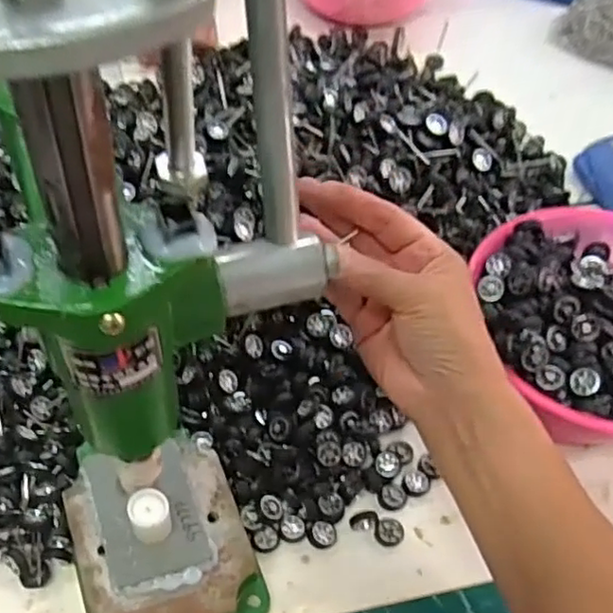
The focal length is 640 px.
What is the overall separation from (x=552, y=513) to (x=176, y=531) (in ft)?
0.709

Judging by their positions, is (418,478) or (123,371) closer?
(123,371)

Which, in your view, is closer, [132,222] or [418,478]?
[418,478]

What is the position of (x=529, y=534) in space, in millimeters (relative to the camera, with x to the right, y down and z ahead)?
(116, 125, 339)

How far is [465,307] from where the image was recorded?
14.68 inches

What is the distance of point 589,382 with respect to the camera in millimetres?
445

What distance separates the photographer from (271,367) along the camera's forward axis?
488 millimetres

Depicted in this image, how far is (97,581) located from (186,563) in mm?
57

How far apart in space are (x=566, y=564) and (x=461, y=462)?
0.242 ft

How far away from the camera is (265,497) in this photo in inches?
16.74

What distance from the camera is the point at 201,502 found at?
40.1 cm

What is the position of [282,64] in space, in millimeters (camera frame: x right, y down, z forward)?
(-12, -80, 254)

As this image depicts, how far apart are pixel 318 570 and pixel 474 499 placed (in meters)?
0.122

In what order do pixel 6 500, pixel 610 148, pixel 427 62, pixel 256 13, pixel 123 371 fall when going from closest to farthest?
pixel 123 371
pixel 256 13
pixel 6 500
pixel 610 148
pixel 427 62

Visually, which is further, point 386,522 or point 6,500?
point 386,522

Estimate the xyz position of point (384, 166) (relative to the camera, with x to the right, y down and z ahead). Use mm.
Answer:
(57, -100, 574)

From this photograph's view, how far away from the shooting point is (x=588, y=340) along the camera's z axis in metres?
0.463

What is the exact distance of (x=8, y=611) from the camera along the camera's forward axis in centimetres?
36.7

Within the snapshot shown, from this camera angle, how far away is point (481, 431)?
355mm

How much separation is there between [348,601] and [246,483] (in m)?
0.106

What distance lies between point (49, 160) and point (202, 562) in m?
0.287

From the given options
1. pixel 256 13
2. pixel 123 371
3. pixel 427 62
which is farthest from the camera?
pixel 427 62

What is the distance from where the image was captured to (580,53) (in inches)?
33.89
